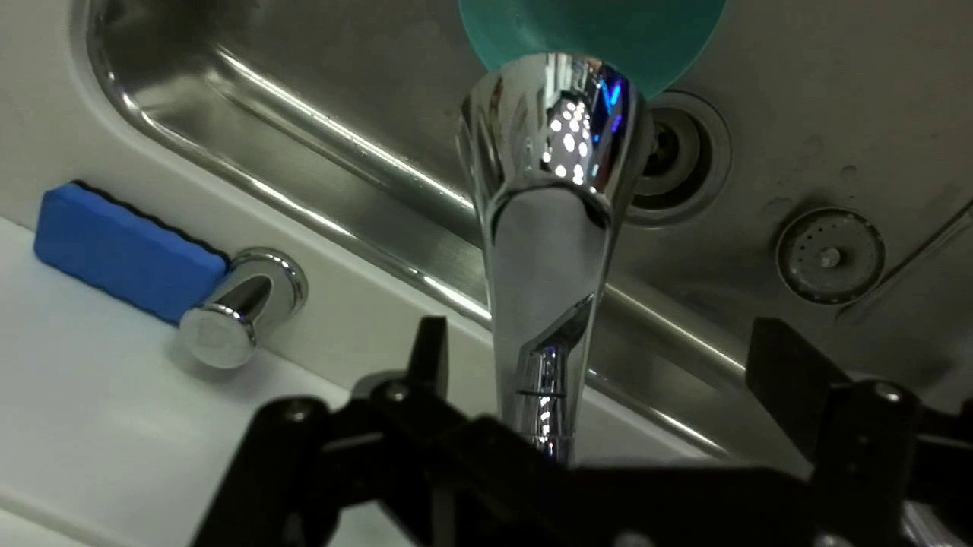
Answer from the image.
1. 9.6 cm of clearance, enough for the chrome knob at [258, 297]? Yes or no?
Yes
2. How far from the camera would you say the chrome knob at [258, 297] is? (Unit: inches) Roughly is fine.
13
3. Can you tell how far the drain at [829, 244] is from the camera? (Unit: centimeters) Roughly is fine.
46
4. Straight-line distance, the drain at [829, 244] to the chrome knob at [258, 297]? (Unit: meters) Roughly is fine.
0.44
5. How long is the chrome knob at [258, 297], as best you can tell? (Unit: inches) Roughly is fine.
3
